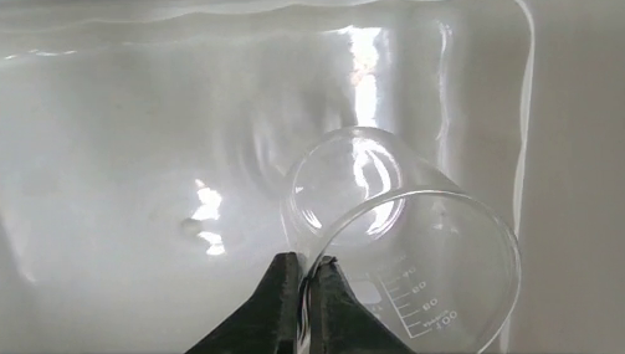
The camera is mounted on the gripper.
Pixel (45, 323) is how far from the camera? A rough figure will do. -> about 231mm
Tell which is farther away: pixel (472, 213) or pixel (502, 3). -> pixel (472, 213)
How far into the scene is pixel (527, 302), counting from the camera? A rough figure will do. -> about 220mm
